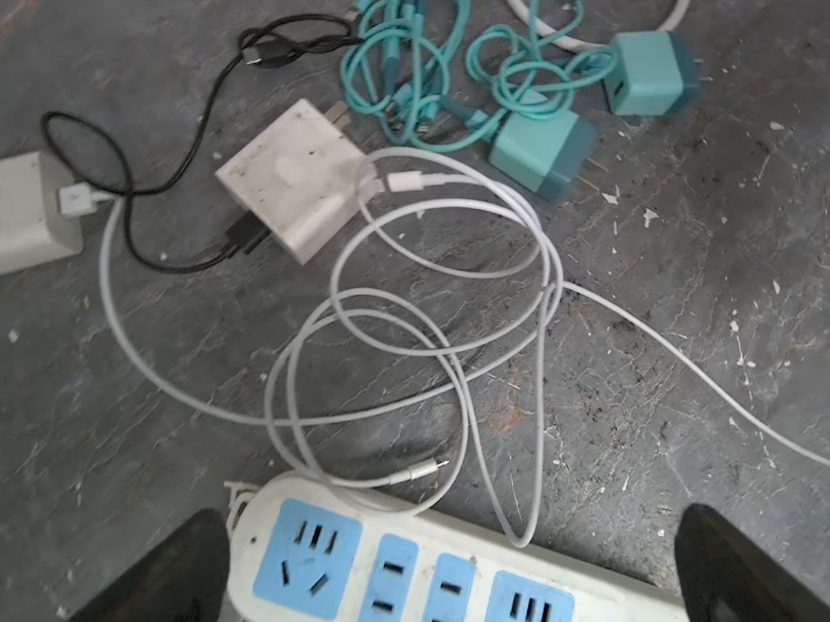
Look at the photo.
Up or down: which image direction moves the gripper toward the white cube charger? up
Which way — right or left — should the gripper move to back off from the white cube charger? right
